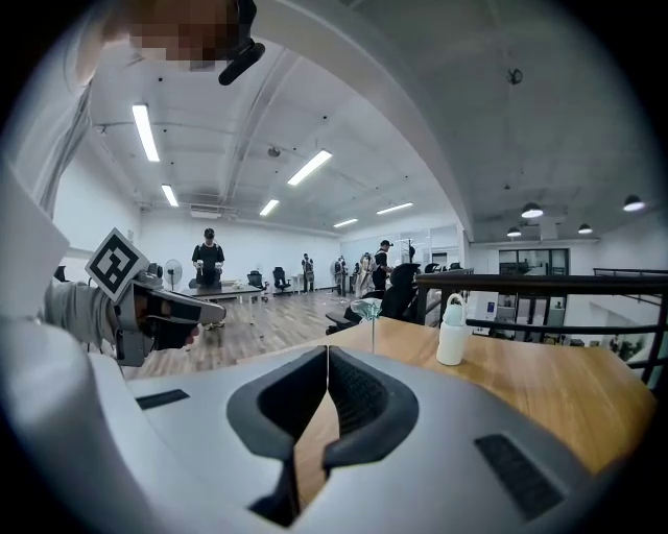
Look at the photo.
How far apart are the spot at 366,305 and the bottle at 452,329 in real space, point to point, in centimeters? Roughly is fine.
114
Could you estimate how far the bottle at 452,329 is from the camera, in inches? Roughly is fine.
15
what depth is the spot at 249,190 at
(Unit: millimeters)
4167
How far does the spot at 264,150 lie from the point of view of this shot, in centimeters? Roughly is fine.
274
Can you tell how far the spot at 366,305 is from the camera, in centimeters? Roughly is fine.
150
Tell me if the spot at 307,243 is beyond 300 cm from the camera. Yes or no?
yes
